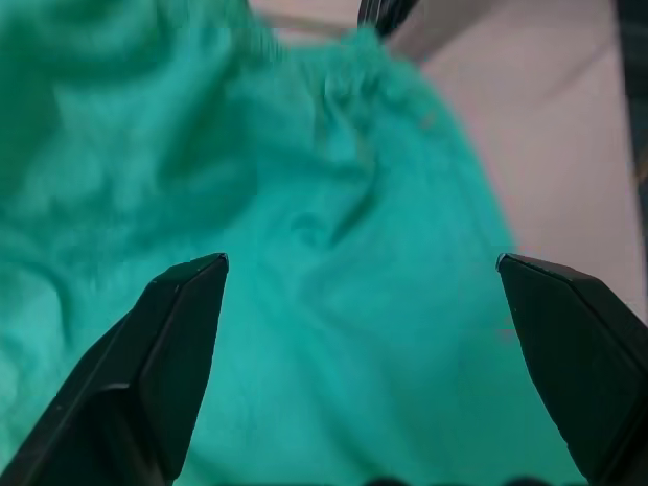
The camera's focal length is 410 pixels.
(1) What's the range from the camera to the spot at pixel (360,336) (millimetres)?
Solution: 195
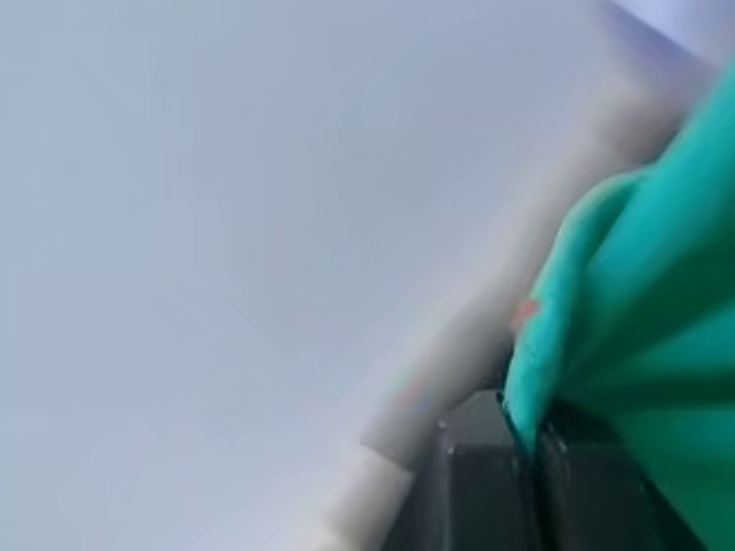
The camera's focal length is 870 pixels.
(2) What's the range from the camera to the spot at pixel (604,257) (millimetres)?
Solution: 80
